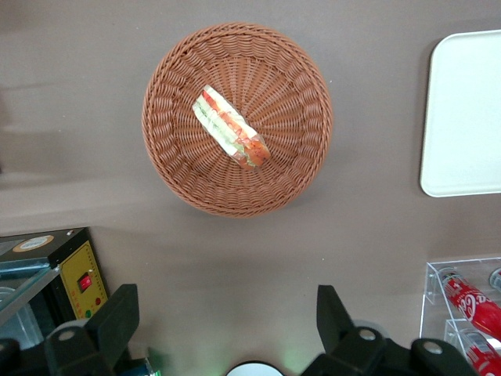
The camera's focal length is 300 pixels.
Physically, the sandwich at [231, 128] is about 5.5 inches in length.
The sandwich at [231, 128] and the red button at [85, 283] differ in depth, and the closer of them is the sandwich.
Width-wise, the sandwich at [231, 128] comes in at 1.9 inches.
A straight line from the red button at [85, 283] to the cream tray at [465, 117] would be 28.5 inches long.
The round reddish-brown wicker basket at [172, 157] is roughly 11.3 inches across.
